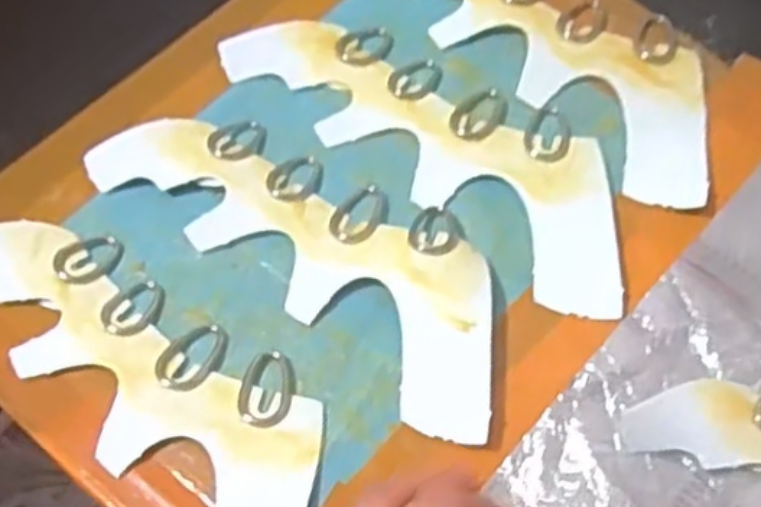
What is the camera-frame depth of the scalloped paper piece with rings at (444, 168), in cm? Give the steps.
Opposite edges: (233, 36), (619, 318)
Actual span parallel to the image plane ≈ 21.9 cm
Span in the image = √((619 - 233)² + (318 - 36)²) = 478 px
Focal length ≈ 940 px
Distance = focal length · actual span / span in the image = 940 · 21.9 / 478 = 43.1 cm
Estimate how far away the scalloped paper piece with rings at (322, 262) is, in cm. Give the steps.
Opposite edges: (105, 140), (490, 434)
Actual span parallel to the image plane ≈ 20.8 cm
Span in the image = √((490 - 105)² + (434 - 140)²) = 484 px
Distance = focal length · actual span / span in the image = 940 · 20.8 / 484 = 40.4 cm
